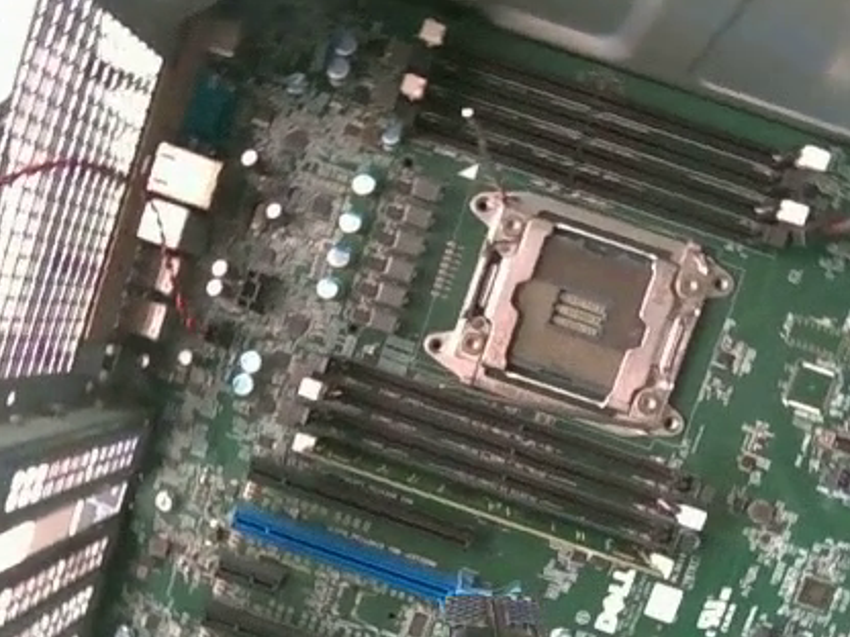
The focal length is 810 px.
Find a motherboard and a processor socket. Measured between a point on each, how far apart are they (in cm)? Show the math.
Motherboard: pixel (507, 325), depth ≈ 30.8 cm
Processor socket: pixel (579, 315), depth ≈ 31.1 cm
Gap across the image ≈ 2.8 cm
Depth gap = 31.1 - 30.8 = 0.3 cm
Distance = √(gap across the image² + depth gap²) = √(2.8² + 0.3²) = 2.8 cm
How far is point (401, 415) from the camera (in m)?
0.313
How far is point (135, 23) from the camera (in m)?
0.249
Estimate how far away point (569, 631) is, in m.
0.320
